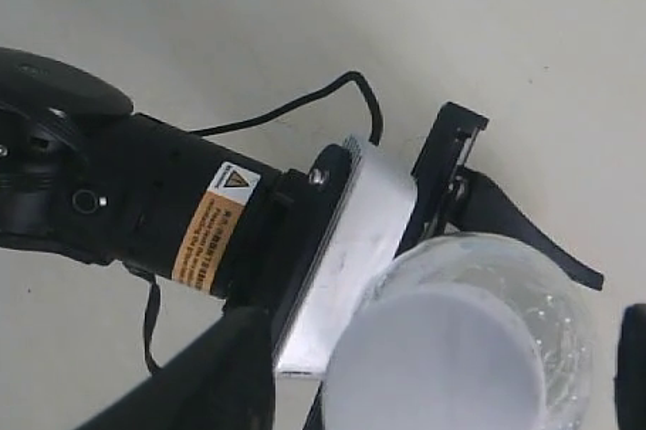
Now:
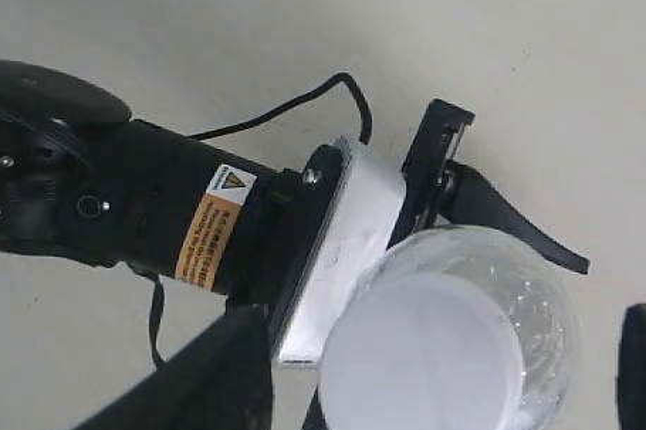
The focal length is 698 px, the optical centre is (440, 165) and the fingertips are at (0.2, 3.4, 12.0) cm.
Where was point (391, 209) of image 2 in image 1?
[400, 214]
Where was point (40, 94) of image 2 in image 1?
[38, 83]
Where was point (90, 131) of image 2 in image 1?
[88, 123]
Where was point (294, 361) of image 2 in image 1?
[293, 372]
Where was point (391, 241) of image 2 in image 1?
[400, 248]
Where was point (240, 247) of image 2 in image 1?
[241, 249]
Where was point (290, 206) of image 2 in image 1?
[294, 207]
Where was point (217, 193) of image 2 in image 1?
[219, 192]
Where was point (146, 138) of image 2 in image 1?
[147, 132]
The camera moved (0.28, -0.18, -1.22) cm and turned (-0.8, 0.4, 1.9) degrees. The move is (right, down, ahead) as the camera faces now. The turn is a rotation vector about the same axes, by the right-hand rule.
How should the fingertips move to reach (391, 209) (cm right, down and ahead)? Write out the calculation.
Match in image 1: (400, 214)
Lens distortion: small
With the camera's turn undone = (400, 214) rotated by (0.8, -0.4, -1.9) degrees = (397, 206)
Shift in x = 397 − 391 = 6 px, too small to triangulate
Depth by eye ≈ 22.5 cm
Right of the camera = (x − centre x) × depth / focal length = (391 − 440) × 22.5 / 698 = -1.6 cm
Down from the camera = (y − centre y) × depth / focal length = (209 − 165) × 22.5 / 698 = 1.4 cm
Offset = (right, down, depth) − fingertips = (-1.6, 1.4, 22.5) − (0.2, 3.4, 12.0) = (-1.8, -2.0, 10.5) cm
Between the fingers? no
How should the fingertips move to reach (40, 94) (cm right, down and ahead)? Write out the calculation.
Match in image 1: (38, 83)
Lens distortion: small
With the camera's turn undone = (38, 83) rotated by (0.8, -0.4, -1.9) degrees = (28, 86)
Shift in x = 28 − 40 = -12 px
Pixels from centre = 28 − 440 = -412 px
Depth = (focal length × move right − pixels from centre × move ahead) / shift = (698 × 0.28 − (-412) × (-1.22)) / (-12) = (195.44 − 502.64) / (-12) = -307.2 / (-12) = 25.6 cm
Right of the camera ≈ -14.4 cm
Down from the camera ≈ -2.6 cm
Offset = (right, down, depth) − fingertips = (-14.4, -2.6, 25.6) − (0.2, 3.4, 12.0) = (-14.6, -6.0, 13.6) cm
Between the fingers? no
